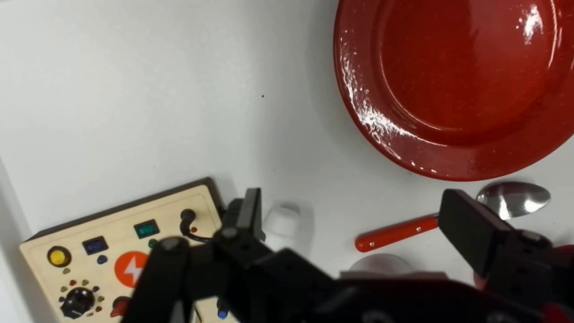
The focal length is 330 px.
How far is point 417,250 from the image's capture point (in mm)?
363

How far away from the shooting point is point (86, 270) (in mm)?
324

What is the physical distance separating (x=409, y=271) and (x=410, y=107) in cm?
17.5

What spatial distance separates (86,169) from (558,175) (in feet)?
1.59

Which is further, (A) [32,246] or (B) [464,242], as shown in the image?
(A) [32,246]

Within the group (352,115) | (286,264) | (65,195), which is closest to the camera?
(286,264)

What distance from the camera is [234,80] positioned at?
31.3 cm

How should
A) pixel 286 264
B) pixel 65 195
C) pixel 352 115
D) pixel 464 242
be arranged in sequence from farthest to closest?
pixel 65 195 > pixel 352 115 > pixel 464 242 > pixel 286 264

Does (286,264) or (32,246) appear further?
(32,246)

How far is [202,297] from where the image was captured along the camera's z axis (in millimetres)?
114

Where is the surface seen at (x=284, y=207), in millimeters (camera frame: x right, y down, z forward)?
(-4, 47, 346)

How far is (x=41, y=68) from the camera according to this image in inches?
11.99

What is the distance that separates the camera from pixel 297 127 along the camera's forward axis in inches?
12.83

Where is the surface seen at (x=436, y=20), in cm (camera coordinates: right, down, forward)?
(13.5, -12.9, 29.8)

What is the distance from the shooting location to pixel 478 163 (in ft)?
1.03

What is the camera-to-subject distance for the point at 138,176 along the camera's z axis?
0.33 meters

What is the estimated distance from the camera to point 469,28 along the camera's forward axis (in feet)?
0.99

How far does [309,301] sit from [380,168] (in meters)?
0.28

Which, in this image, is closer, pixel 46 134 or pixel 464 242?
pixel 464 242

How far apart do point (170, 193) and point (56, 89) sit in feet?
0.47

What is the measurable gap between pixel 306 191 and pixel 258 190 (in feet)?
0.64

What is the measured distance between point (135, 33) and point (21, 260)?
0.25m

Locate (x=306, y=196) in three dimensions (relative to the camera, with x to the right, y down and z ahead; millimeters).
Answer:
(19, 35, 343)
